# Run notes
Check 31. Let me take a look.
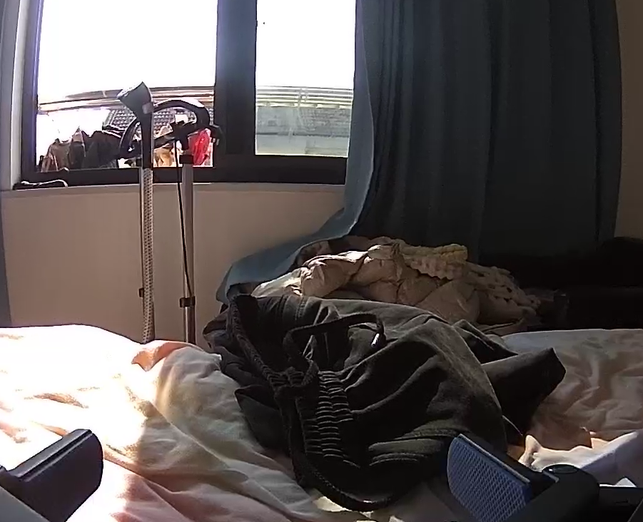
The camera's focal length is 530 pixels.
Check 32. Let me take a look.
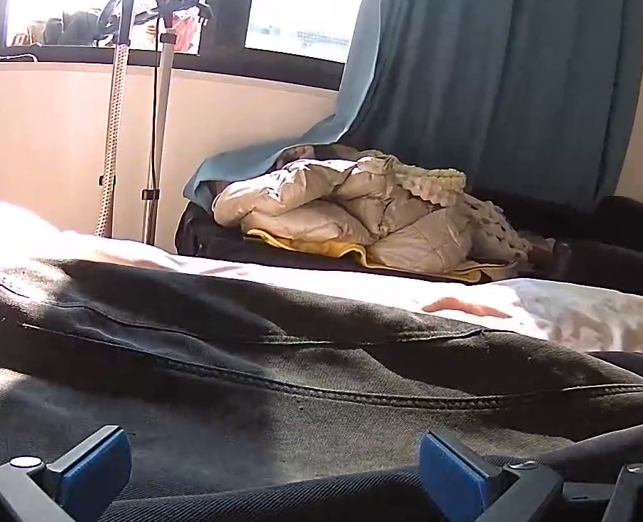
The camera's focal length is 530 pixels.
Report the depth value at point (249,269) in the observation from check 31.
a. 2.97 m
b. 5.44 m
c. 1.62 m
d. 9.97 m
c
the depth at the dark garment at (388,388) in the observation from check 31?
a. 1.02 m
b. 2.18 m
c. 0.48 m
c
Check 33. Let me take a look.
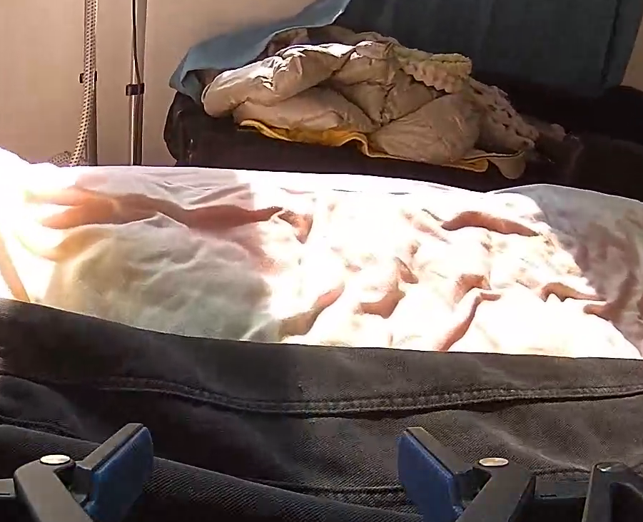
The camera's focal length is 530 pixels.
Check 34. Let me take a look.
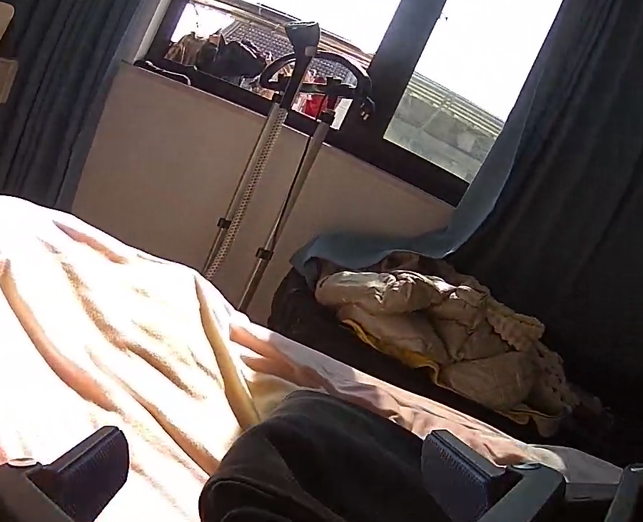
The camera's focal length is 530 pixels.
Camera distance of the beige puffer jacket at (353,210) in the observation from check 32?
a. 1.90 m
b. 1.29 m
b
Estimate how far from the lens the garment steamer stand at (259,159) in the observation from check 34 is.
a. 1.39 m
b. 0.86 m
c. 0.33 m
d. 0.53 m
a
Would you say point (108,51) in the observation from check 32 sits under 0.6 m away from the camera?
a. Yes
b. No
b
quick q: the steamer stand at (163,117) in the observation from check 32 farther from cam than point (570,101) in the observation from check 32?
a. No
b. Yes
a
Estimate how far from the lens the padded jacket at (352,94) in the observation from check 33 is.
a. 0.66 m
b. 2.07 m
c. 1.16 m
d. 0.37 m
c
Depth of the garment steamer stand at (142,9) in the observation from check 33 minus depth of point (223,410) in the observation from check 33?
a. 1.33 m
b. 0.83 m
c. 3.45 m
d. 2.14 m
b
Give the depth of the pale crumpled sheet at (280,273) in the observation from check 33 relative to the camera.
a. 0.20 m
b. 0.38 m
b
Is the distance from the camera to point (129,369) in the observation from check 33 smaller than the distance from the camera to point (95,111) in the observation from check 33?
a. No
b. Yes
b
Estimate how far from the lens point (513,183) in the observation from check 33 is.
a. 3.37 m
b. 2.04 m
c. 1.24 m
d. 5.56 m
c
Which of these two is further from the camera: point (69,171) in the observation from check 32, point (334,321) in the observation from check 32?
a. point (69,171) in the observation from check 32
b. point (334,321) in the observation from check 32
a
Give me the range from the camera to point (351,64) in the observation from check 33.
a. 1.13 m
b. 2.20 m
a
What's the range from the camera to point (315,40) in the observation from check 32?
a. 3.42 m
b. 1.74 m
b
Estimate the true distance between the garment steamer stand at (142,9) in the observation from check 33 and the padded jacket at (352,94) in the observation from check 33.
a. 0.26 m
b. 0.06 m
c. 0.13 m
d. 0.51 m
d
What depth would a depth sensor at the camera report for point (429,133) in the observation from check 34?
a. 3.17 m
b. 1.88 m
b
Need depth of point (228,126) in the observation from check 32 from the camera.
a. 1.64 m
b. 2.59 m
a
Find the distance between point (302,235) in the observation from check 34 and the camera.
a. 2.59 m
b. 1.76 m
b
